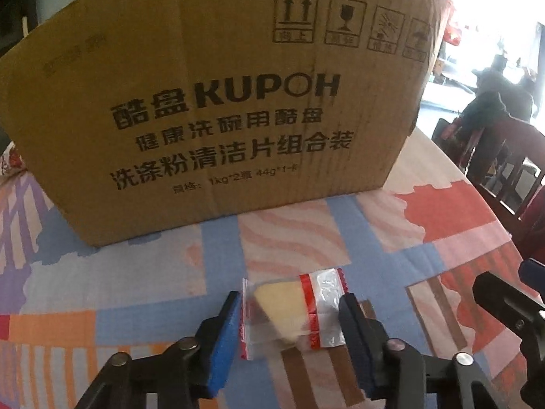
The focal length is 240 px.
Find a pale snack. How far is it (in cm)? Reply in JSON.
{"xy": [282, 301], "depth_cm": 12.1}
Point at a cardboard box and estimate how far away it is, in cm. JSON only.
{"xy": [174, 98], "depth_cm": 7.9}
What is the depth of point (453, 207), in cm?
17.8
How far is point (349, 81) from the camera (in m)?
0.095
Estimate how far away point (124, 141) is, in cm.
8.5
